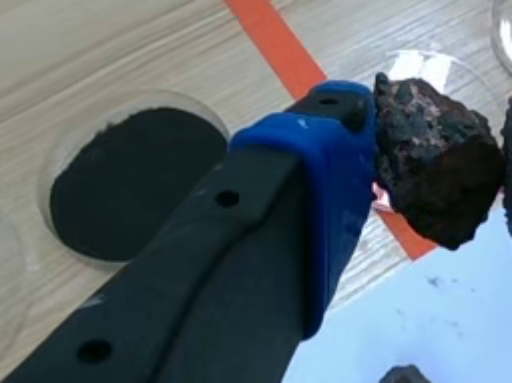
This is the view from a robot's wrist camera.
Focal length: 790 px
**Can you tell how far the iron filings is from the camera, in millimeters?**
359

**To pick up the mineral, how wide is it across, in millimeters?**
24

**I want to know how far the mineral is from the camera. (Unit: millimeters)**
137

**Determine the distance from the mineral seen at (434, 149) to the iron filings seen at (133, 185). (Unit: millimeters)**
254

